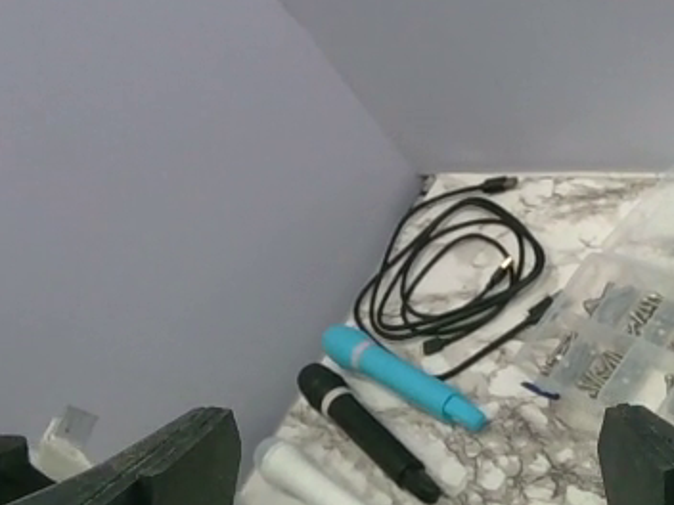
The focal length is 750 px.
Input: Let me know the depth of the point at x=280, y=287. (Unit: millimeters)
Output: 887 mm.
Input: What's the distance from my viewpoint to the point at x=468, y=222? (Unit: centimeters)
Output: 86.8 cm.
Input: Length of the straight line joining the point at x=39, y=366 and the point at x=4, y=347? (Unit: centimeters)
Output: 3.4 cm.
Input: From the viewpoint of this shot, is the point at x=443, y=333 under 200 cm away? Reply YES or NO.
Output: YES.
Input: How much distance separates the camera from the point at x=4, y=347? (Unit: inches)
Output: 27.9 in.
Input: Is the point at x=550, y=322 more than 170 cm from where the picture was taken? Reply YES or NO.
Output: NO.
